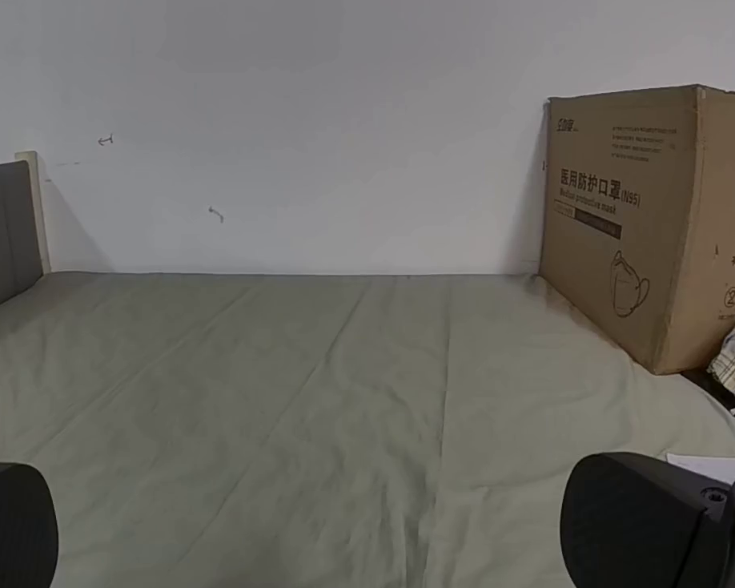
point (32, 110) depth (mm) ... 1062
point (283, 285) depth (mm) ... 1157
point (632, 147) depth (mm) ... 776
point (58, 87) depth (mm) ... 1047
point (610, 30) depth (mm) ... 1045
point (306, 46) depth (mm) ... 1061
